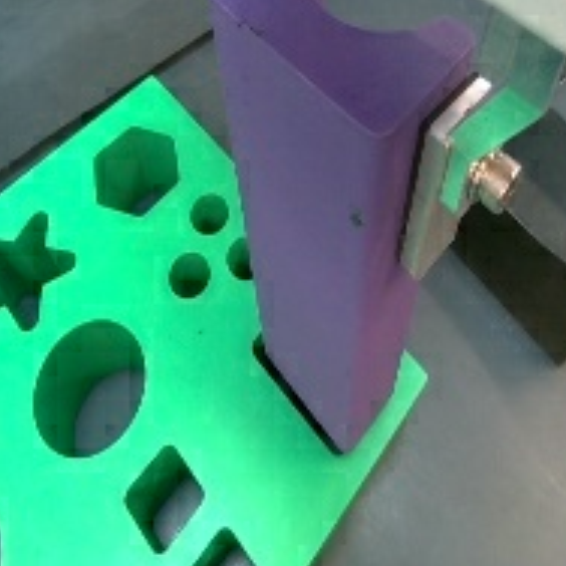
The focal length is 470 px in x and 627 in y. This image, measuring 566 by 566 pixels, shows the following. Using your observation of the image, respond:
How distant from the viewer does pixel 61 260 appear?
0.27 metres

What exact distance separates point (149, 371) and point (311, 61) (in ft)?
0.55

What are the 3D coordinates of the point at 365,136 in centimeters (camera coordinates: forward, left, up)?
(9.7, -1.7, 2.3)

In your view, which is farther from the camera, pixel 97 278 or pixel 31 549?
pixel 97 278

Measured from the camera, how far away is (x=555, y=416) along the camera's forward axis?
277 mm

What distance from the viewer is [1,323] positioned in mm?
249

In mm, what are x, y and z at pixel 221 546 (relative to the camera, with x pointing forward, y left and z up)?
(227, 29, -93)

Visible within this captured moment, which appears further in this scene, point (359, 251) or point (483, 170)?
point (359, 251)

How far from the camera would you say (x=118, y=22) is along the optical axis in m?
0.36

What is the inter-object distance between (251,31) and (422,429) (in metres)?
0.22

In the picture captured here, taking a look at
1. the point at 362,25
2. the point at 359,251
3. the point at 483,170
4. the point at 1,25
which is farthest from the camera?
the point at 362,25

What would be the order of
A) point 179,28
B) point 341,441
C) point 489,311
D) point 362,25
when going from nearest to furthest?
1. point 341,441
2. point 489,311
3. point 179,28
4. point 362,25

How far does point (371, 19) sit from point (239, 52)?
337mm

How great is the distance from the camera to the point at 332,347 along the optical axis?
16.6 cm

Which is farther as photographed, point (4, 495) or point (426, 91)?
point (4, 495)

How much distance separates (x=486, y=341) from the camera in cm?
29.7

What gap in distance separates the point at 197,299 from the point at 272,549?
0.10 meters

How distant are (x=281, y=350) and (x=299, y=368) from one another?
0.040 feet

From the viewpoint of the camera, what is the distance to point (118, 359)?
0.28 m

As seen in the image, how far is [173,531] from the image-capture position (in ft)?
0.83

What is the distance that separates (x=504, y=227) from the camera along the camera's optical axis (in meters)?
0.28

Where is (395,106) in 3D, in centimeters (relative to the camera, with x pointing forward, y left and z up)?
(9.8, -2.4, 2.8)

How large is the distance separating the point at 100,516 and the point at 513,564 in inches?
8.24
